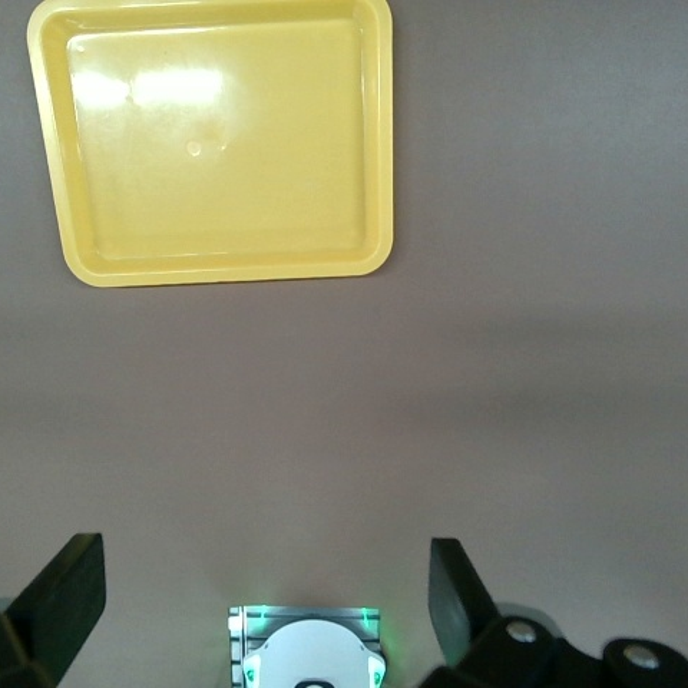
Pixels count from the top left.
In the left-right direction, the yellow tray seen at 220,265 is displaced from the claw by 77 mm to the left.
In the eye-in-hand camera, the up/down gap between the gripper's aim and the yellow tray seen at 220,265 is 94 mm up.
The axial distance from the jaws to the yellow tray seen at 220,265 is 425 mm.
